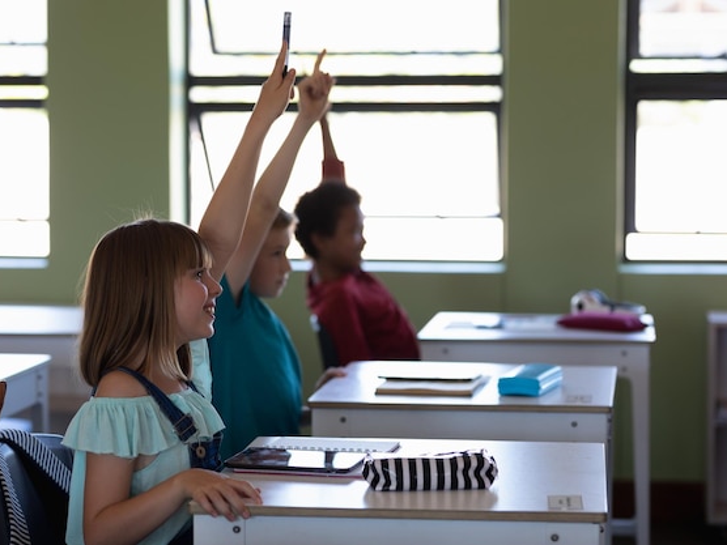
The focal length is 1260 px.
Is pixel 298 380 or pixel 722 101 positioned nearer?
pixel 298 380

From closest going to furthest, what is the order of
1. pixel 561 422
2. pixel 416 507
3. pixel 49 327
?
pixel 416 507, pixel 561 422, pixel 49 327

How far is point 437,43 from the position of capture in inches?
216

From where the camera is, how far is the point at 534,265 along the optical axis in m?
5.17

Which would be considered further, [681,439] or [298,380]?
[681,439]

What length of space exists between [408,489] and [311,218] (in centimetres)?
222

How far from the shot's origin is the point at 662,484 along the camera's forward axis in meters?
5.21

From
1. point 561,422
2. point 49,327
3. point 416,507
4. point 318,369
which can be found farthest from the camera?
point 318,369

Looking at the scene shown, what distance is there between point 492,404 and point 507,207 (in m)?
2.30

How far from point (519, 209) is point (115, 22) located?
6.10ft

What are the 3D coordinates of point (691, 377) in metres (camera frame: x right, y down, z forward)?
(1.34, 0.43, 5.16)

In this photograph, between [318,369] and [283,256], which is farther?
[318,369]

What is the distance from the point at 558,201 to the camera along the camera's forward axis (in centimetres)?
512

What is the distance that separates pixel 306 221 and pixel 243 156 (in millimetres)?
1818

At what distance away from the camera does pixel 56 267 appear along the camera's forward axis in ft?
17.9

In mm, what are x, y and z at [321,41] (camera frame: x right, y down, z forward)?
(-186, -1014, 5542)

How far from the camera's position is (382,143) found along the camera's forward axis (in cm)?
557

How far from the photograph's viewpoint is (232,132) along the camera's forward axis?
222 inches

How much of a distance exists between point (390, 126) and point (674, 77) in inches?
48.1

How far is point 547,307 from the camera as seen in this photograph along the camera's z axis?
204 inches

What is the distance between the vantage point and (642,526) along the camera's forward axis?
421 centimetres

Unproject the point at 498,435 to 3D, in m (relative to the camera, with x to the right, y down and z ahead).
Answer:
(0.32, 0.39, 2.98)

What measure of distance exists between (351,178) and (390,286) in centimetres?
59
